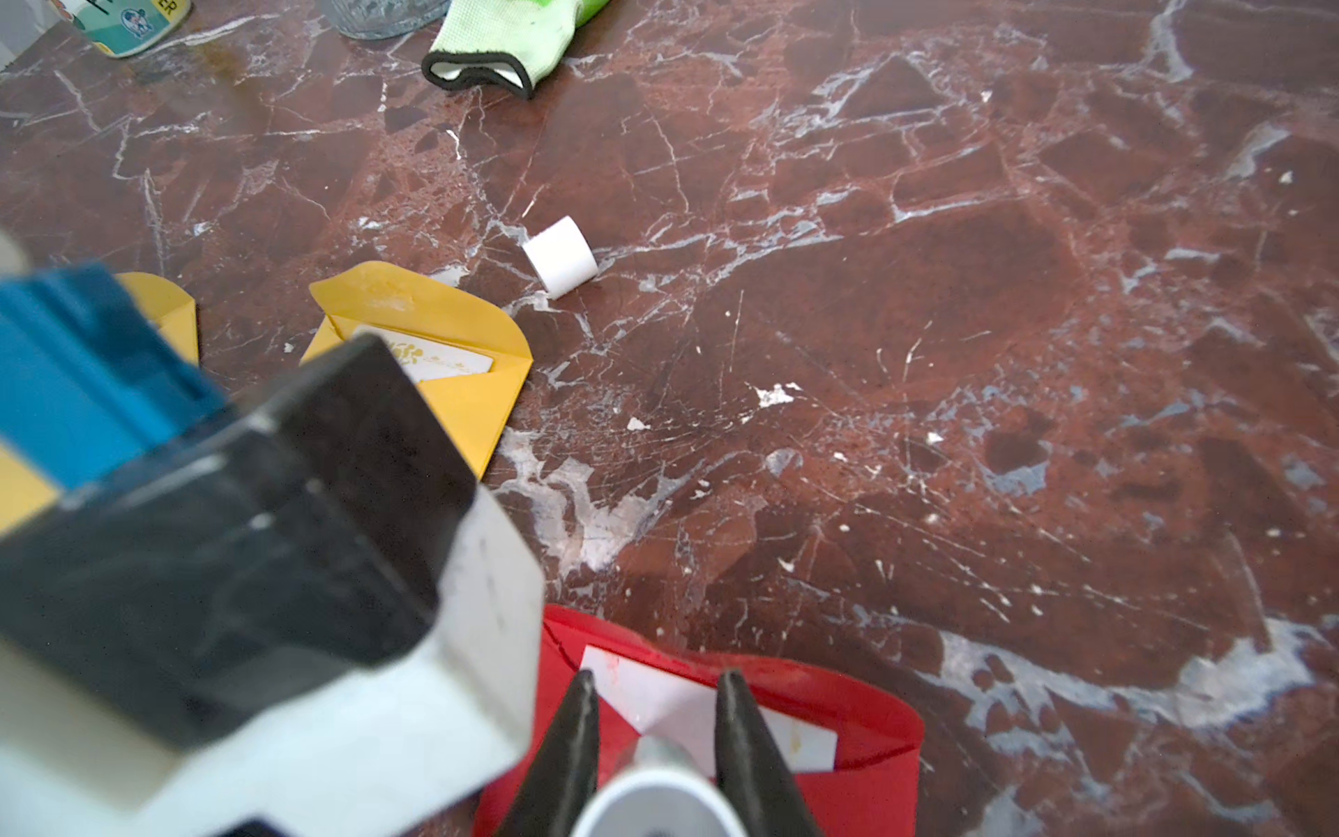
Should the camera pan right to bring the yellow envelope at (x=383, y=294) to the centre of the shot? no
Which way should the yellow envelope slide to reach the farther side edge of the photo, left or right? right
